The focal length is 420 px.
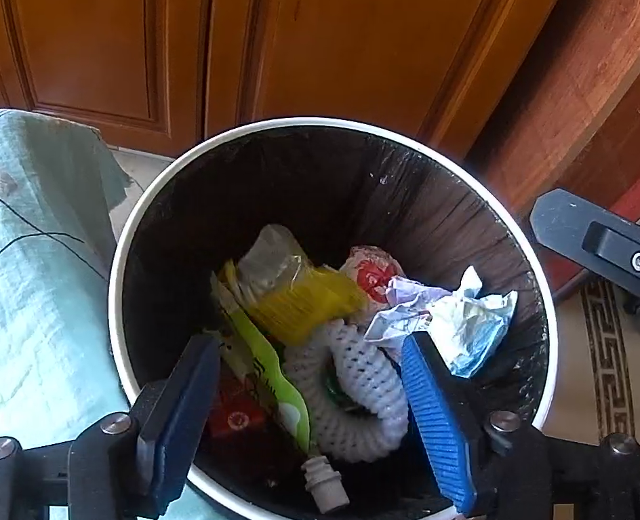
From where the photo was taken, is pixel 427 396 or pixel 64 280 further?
pixel 64 280

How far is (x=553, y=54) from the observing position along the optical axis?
543 millimetres

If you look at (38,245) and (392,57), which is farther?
(392,57)

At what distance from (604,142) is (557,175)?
0.356 feet

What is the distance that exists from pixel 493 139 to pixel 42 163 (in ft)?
2.424

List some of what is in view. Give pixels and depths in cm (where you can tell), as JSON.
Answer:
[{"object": "white foam net", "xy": [361, 392]}, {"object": "patterned tile floor", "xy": [606, 367], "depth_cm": 79.0}, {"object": "yellow wrapper", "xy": [304, 304], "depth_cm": 19.8}, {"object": "green pouch", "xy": [267, 375], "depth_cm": 18.3}, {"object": "red packet", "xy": [236, 417]}]

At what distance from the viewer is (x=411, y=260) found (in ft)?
0.785

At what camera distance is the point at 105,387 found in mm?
139

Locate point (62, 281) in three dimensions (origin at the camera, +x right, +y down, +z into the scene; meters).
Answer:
(-0.116, 0.011, 0.166)

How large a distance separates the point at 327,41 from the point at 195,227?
1.373 ft

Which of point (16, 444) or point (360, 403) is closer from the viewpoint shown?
point (16, 444)

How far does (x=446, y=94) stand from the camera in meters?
0.542

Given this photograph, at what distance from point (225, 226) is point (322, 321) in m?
0.067

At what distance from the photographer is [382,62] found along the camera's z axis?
51.5 centimetres

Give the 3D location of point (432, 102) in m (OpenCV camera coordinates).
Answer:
(0.162, -0.221, 0.555)

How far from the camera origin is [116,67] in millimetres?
568

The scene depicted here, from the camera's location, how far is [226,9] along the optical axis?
47.6cm

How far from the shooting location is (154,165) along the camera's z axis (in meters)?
0.730
